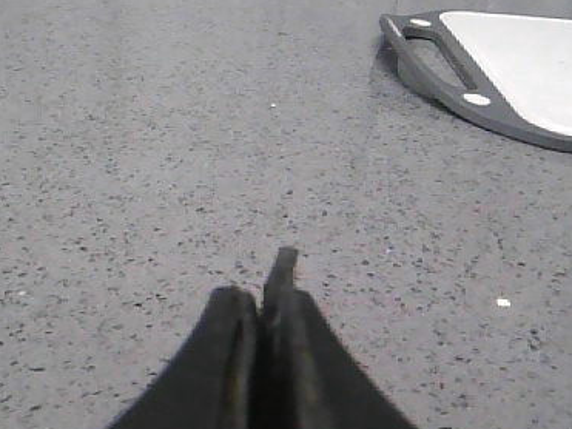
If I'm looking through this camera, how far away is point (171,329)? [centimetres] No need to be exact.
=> 23 centimetres
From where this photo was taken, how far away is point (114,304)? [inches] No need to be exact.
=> 9 inches
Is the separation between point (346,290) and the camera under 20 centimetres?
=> No
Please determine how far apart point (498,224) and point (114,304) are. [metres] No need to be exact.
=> 0.16 metres
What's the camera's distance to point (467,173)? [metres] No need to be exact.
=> 0.35 metres
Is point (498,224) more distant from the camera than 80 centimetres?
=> No
